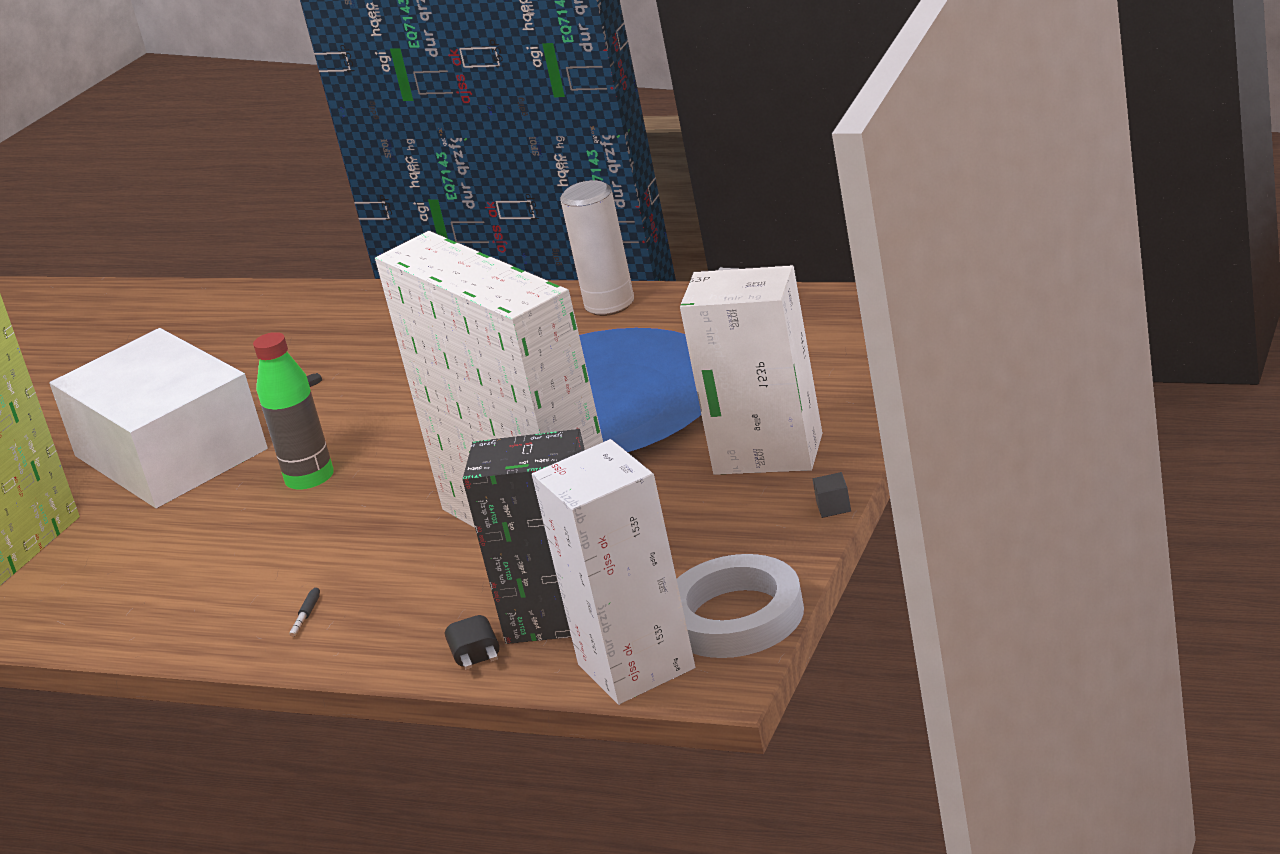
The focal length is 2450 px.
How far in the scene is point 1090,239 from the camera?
2184mm

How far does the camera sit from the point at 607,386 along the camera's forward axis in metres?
2.403

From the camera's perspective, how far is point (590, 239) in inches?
98.19

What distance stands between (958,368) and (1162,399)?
184.1 centimetres

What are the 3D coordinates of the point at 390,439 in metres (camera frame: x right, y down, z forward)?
(-0.245, 0.012, 2.401)

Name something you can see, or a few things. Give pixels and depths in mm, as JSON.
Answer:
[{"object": "bottle", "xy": [291, 415], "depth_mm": 2308}, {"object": "can", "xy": [597, 247], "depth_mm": 2499}]

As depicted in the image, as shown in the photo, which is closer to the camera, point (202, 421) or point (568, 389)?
point (568, 389)

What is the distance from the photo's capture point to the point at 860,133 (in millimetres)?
1578

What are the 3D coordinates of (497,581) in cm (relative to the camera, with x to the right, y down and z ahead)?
(-11.8, 12.8, 202.6)

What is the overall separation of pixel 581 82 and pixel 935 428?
1923 mm

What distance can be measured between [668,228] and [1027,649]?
2.167m

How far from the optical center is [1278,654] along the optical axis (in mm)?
3009

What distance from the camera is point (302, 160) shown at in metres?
4.965

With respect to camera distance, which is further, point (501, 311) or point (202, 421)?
point (202, 421)

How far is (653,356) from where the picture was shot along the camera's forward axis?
95.67 inches

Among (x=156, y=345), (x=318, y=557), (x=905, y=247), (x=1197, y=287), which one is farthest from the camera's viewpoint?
(x=1197, y=287)

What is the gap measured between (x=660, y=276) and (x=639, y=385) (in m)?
1.369

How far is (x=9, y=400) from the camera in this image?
228.4 centimetres
